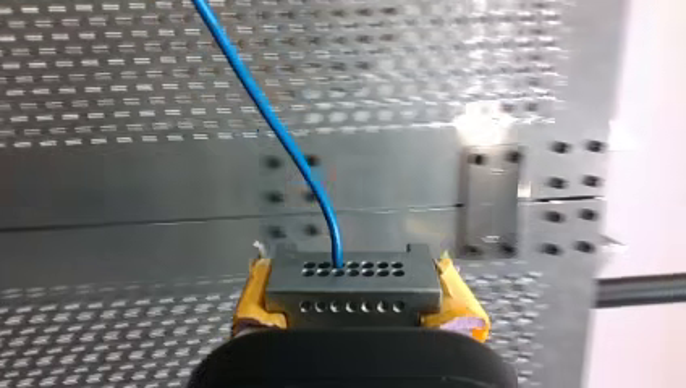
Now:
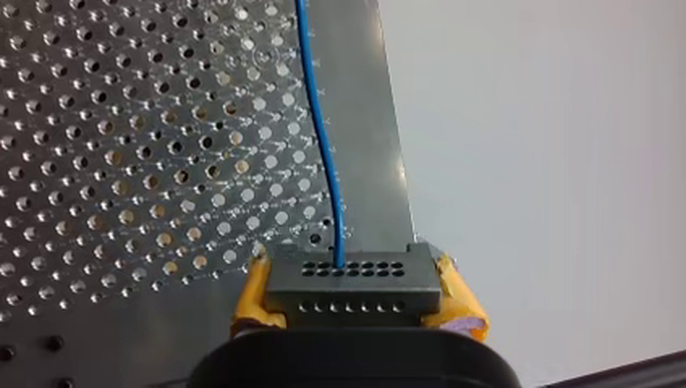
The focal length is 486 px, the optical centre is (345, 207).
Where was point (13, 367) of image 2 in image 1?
[275, 175]
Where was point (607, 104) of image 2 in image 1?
out of view
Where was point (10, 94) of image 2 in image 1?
out of view
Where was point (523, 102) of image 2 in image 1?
out of view
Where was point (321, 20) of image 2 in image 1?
out of view
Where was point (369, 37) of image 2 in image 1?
out of view
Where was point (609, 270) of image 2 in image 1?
out of view
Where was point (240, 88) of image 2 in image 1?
out of view
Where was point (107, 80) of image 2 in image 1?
out of view
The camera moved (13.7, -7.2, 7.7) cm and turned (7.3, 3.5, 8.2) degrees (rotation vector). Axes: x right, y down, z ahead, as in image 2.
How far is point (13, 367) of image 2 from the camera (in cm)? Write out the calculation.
In image 1: (275, 175)
Lens distortion: small
Corrected for the turn = (275, 175) rotated by (-7.3, -3.5, -8.2) degrees = (245, 249)
Parallax in x = 245 - 13 = 232 px
Pixels from centre = 245 - 345 = -100 px
Depth = (focal length × move right - pixels from centre × move ahead) / parallax = (486 × 13.7 - (-100) × 7.7) / 232 = (6658.2 - (-770)) / 232 = 7428.2 / 232 = 32.0 cm
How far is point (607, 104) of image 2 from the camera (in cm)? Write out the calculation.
In image 1: out of view, so can't triangulate
Depth ≈ 39.6 cm
